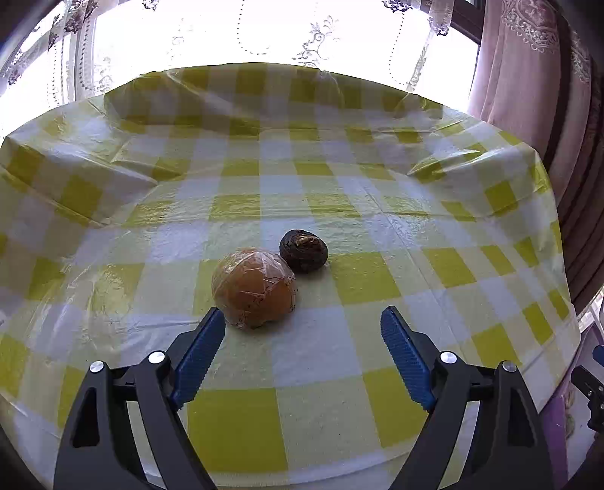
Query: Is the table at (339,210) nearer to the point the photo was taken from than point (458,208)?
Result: Yes
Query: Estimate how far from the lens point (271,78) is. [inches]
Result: Roughly 14.6 in
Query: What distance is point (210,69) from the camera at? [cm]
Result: Roughly 32.4 cm
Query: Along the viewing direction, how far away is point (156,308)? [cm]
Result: Roughly 15.1 cm
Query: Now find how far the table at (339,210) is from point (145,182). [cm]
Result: Roughly 27.5 cm
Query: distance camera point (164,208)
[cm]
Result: Roughly 24.3 cm
